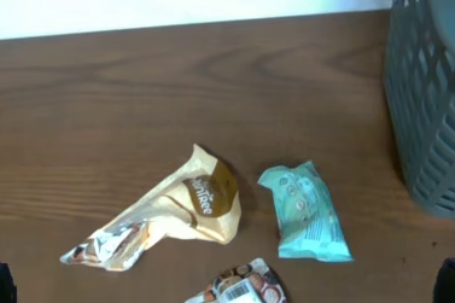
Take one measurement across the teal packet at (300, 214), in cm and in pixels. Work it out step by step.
Actual size ≈ 10.5 cm
Edges: (285, 167), (316, 260)
Size in the image = √((316 − 285)² + (260 − 167)²) = 98 px
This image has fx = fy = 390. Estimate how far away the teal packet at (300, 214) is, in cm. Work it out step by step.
Depth = focal length × actual size / size in the image = 390 × 10.5 / 98 = 41.8 cm
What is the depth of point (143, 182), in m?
0.523
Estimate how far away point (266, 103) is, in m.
0.552
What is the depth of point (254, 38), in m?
0.620
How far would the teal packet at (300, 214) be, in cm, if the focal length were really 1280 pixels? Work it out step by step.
Depth = focal length × actual size / size in the image = 1280 × 10.5 / 98 = 137.1 cm
